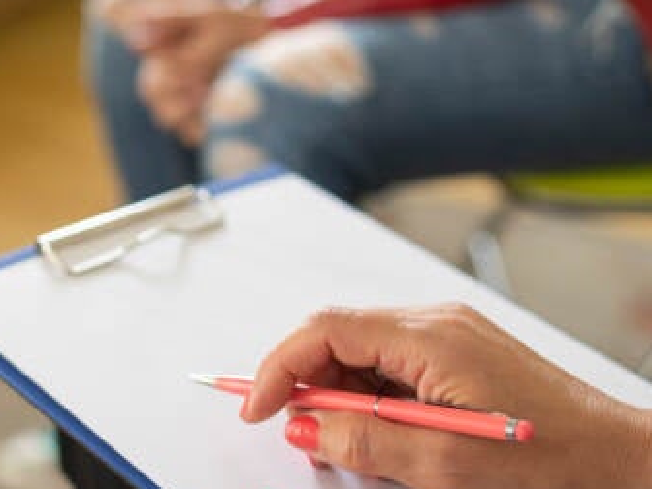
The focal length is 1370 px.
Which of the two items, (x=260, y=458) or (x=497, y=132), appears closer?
(x=260, y=458)

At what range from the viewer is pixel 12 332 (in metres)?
0.64

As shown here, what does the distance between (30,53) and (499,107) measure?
64.0 inches

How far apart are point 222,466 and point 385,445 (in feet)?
0.24

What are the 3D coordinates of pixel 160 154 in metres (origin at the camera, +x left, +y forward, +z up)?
(0.15, 1.27, 0.08)

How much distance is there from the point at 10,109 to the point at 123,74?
3.72 ft

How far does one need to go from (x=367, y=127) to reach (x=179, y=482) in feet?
1.76

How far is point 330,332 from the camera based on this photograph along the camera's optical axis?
602mm

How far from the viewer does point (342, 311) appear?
607 millimetres

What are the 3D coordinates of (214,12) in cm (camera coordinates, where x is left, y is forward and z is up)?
(9, 116, 20)

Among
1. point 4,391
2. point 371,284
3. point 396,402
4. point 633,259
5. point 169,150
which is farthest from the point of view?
point 633,259

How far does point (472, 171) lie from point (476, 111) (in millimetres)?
79

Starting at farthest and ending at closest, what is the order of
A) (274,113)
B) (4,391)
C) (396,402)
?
(4,391) > (274,113) > (396,402)

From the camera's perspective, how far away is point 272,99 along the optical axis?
3.49 ft

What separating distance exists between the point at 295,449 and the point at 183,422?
0.05 m

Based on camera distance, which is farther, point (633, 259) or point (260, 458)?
point (633, 259)

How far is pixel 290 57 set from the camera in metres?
1.08

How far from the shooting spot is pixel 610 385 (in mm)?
686

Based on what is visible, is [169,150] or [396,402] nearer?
[396,402]

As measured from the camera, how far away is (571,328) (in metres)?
1.86

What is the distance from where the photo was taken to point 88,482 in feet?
2.27

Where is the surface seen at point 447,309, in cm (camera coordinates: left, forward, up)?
(-5, 62, -3)

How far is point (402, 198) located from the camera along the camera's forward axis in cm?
214
